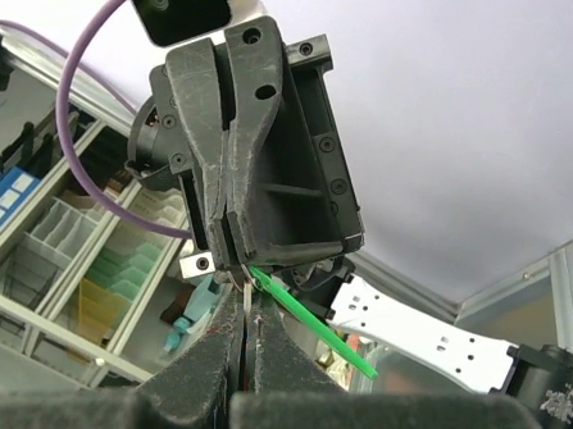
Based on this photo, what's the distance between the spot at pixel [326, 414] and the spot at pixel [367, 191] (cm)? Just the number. 75.3
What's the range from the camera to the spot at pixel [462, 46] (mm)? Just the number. 585
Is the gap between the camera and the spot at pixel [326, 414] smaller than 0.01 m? no
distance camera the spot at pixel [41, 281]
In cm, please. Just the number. 212.5
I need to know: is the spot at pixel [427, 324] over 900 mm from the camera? no
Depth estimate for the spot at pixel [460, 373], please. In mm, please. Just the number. 505
